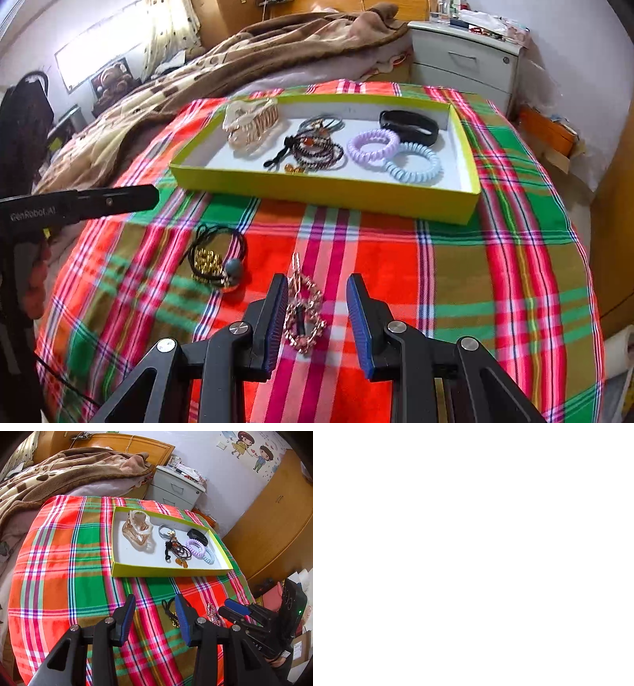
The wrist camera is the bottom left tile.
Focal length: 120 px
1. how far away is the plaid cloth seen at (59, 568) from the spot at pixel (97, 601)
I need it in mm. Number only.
79
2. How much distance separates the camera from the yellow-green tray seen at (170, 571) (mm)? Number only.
184
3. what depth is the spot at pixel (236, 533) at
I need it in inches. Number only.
42.5
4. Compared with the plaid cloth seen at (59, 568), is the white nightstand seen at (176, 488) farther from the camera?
yes
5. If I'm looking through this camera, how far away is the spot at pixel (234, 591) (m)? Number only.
0.264
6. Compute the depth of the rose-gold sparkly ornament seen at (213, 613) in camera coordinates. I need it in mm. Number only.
200
